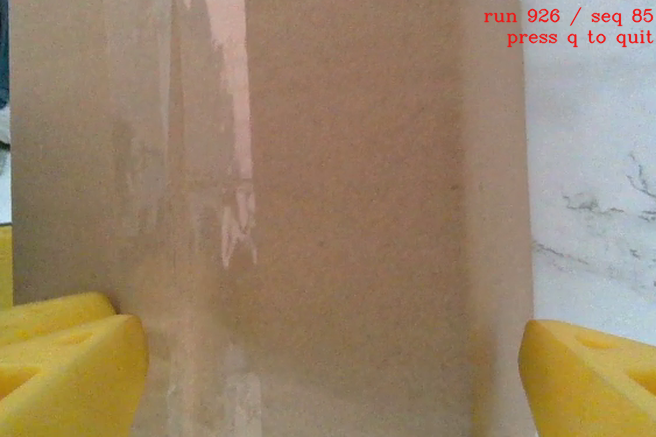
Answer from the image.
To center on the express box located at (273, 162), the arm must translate left.
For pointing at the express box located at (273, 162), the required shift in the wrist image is up.
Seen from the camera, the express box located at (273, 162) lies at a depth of 4 inches.
